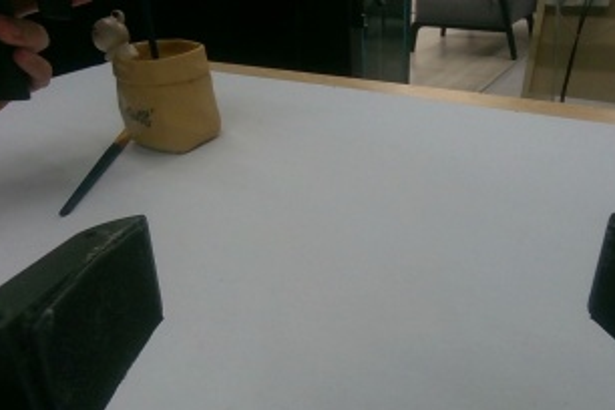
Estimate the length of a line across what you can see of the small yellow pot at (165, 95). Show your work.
Actual span ≈ 7.9 cm
Edge pixels: (118, 106), (211, 87)
Span in the image = √((211 − 118)² + (106 − 87)²) = 95 px
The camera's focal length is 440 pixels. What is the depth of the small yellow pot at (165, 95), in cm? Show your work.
Distance from the camera = focal length × actual span ÷ span in the image = 440 × 7.9 ÷ 95 = 36.6 cm
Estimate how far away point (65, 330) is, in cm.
6.2
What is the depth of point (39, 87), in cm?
32.5
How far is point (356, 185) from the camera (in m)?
0.310
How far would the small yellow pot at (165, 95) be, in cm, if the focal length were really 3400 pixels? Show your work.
Distance from the camera = focal length × actual span ÷ span in the image = 3400 × 7.9 ÷ 95 = 282.7 cm
